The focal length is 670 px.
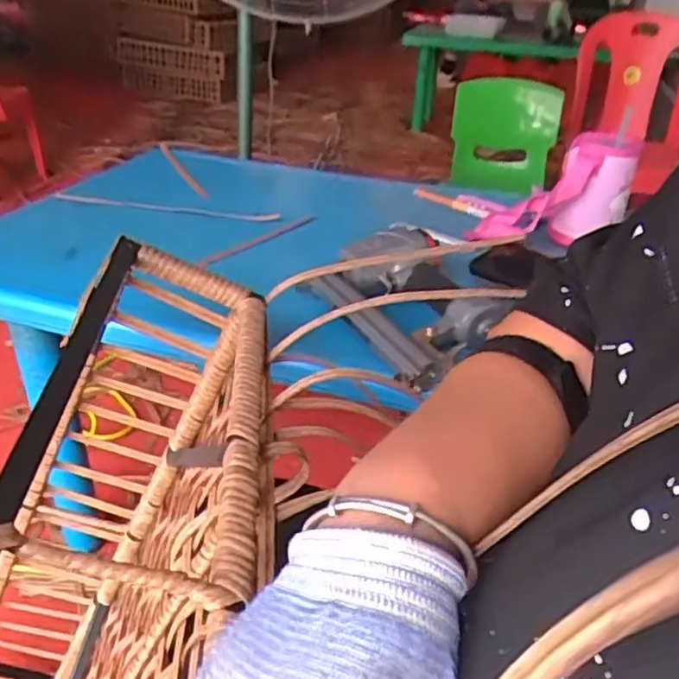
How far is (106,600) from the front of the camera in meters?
0.753

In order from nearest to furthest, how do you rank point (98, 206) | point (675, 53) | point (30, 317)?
point (30, 317)
point (98, 206)
point (675, 53)

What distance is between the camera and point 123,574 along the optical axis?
1.003 ft

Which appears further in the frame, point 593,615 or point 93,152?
point 93,152

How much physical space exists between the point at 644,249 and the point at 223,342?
1.269 ft

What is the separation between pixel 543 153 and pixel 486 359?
1.791 m

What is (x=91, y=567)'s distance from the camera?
0.301 meters

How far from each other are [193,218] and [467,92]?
1171 millimetres

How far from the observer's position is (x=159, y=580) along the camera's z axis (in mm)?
311

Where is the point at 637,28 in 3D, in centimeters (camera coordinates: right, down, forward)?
(91.8, -95.5, 204.7)

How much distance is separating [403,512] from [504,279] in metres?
0.670

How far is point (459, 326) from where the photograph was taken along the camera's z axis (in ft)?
2.109

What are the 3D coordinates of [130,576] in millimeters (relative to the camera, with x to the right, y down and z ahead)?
(-96, 109, 307)

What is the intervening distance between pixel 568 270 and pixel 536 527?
0.185 meters

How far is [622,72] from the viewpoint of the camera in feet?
6.548

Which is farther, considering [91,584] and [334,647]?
[91,584]

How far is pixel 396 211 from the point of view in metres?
1.069

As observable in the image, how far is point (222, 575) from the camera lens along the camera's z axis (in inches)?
12.84

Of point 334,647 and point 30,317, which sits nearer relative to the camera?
point 334,647

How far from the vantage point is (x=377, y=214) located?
104.1 cm

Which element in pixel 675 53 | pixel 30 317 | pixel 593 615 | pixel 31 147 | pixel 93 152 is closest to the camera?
pixel 593 615

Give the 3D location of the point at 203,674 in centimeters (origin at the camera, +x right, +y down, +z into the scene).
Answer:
(-4.7, 11.6, 23.0)

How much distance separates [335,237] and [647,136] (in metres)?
1.515
